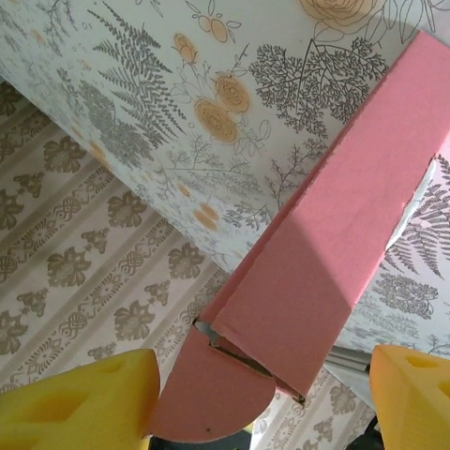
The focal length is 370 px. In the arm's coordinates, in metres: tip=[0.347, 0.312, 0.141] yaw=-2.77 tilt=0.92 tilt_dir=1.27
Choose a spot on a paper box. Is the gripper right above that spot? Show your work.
Paper box: at (279, 314)
Where the gripper would land: (304, 310)
Offset right in the image ≈ -0.004 m
Offset up in the image ≈ 0.004 m
Image right, in the arm's axes = (cos(yaw), sin(yaw)) = (cos(-2.77), sin(-2.77)) = (-0.932, -0.363)
Image up, in the arm's axes = (-sin(yaw), cos(yaw)) = (0.363, -0.932)
Move = offset right × image right + offset up × image up = -0.004 × (-0.932, -0.363) + 0.004 × (0.363, -0.932) = (0.005, -0.002) m
Goal = tip + move = (0.347, 0.312) + (0.005, -0.002) = (0.352, 0.310) m
Length of the move = √(0.005² + (-0.002)²) = 0.005 m
Lined up (within 0.02 m)? 0.005 < 0.02, so yes
